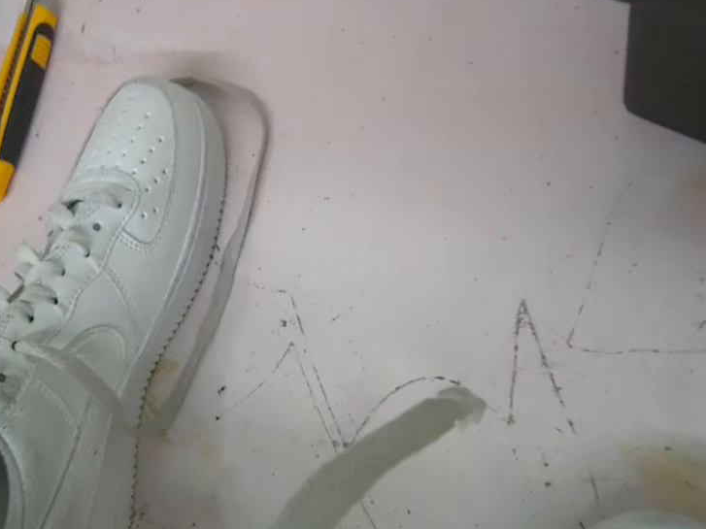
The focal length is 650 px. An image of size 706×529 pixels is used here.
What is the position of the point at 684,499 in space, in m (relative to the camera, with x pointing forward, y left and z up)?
(0.271, -0.120, -0.083)

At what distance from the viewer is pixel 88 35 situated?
424 millimetres

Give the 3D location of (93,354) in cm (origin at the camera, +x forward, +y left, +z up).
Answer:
(27.9, 11.9, -3.8)

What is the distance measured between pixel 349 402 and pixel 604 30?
0.197 meters

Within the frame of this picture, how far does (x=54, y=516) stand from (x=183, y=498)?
0.073m

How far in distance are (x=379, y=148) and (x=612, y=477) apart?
17.2cm

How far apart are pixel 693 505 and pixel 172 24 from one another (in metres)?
0.356

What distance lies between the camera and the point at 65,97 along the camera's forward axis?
0.416 m

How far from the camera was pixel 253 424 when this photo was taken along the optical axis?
12.67 inches

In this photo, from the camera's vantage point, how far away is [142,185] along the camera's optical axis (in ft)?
0.998

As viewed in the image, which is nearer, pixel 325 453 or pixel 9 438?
pixel 9 438

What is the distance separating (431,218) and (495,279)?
0.132 ft

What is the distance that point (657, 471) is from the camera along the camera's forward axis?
275mm

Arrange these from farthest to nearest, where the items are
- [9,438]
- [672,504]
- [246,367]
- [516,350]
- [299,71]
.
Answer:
[299,71]
[246,367]
[516,350]
[672,504]
[9,438]

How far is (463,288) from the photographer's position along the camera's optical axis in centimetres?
31.3

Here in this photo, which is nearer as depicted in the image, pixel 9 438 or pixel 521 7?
pixel 9 438

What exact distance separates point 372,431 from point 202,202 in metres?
0.137

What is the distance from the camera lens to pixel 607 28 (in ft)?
1.075

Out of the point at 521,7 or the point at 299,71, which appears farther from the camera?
the point at 299,71

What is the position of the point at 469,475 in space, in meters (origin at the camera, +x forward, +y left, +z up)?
(0.291, -0.046, -0.084)

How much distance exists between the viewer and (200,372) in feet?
1.106

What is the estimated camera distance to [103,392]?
278mm

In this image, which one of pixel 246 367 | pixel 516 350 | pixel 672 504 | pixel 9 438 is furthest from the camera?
pixel 246 367
